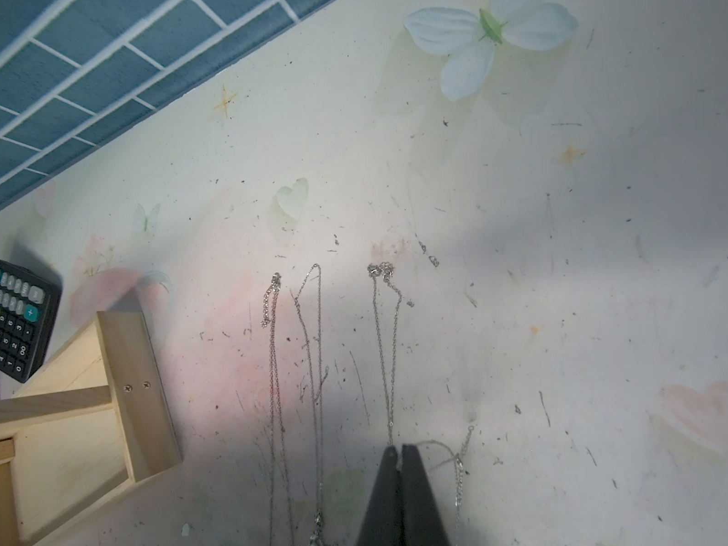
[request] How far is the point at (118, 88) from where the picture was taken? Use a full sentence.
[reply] The point at (118, 88) appears at a camera distance of 15.1 inches.
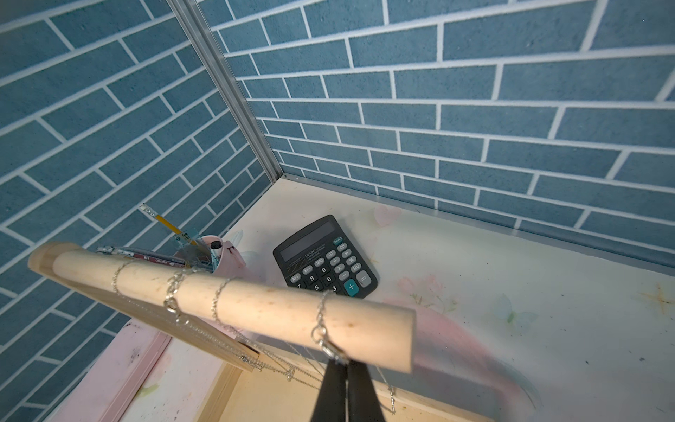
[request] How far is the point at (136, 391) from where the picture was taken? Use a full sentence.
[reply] The point at (136, 391) appears at a camera distance of 13.5 inches.
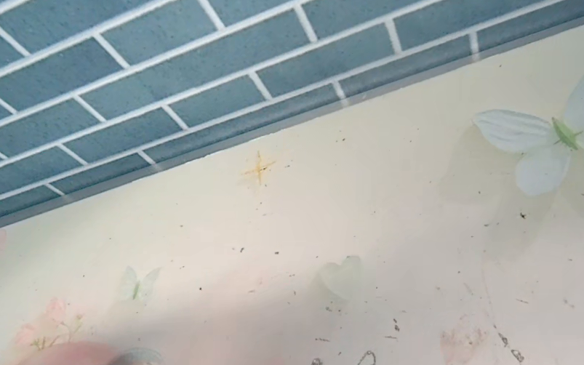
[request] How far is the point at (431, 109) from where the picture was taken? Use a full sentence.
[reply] The point at (431, 109) appears at a camera distance of 16.2 inches.
